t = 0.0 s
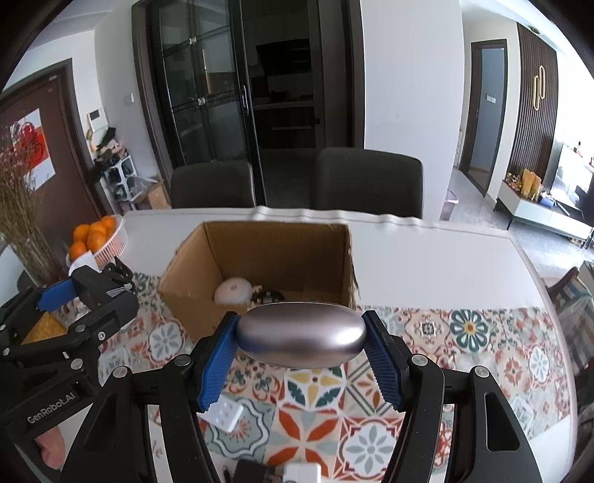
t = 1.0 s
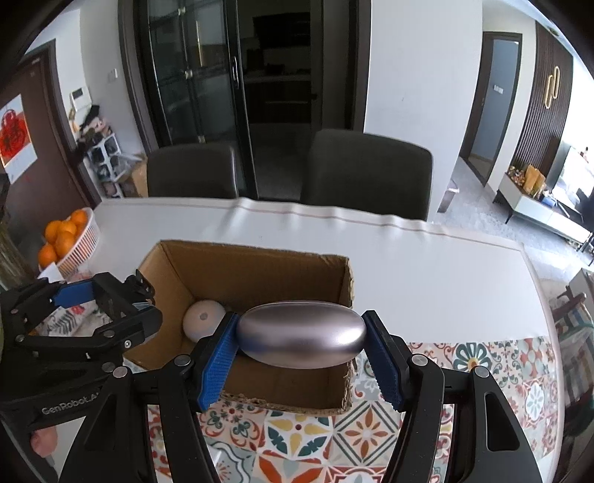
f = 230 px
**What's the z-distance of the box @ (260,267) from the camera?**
250 millimeters.

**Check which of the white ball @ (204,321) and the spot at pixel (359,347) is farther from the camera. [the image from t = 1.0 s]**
The white ball @ (204,321).

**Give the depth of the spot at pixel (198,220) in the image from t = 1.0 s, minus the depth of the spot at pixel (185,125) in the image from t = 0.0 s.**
-871 millimeters.

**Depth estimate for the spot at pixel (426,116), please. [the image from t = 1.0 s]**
922 millimeters.

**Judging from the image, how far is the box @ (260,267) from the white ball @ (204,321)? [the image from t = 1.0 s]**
126 millimeters.

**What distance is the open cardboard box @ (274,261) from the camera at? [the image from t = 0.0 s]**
370 millimeters.

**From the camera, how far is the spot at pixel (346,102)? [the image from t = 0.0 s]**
1212 millimeters.

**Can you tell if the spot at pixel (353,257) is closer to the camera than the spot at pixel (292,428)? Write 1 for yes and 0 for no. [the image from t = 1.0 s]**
0

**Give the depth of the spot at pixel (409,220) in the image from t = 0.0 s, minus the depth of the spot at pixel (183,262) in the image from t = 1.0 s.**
291 millimeters.

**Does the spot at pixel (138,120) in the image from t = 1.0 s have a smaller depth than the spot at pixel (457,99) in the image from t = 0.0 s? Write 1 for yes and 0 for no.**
0

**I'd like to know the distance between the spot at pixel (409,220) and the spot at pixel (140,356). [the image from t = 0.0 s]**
697 millimeters.

